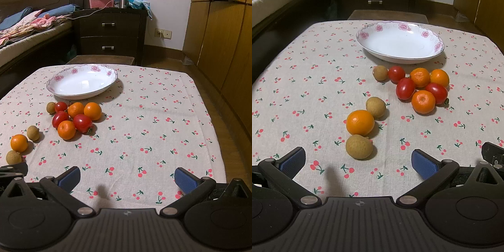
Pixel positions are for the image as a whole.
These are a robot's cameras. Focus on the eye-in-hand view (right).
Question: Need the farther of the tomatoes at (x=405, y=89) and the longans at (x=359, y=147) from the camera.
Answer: I'd go with the tomatoes.

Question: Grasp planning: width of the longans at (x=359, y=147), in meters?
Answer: It measures about 0.032m.

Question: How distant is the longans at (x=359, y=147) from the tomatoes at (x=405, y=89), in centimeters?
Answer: About 11.5cm apart.

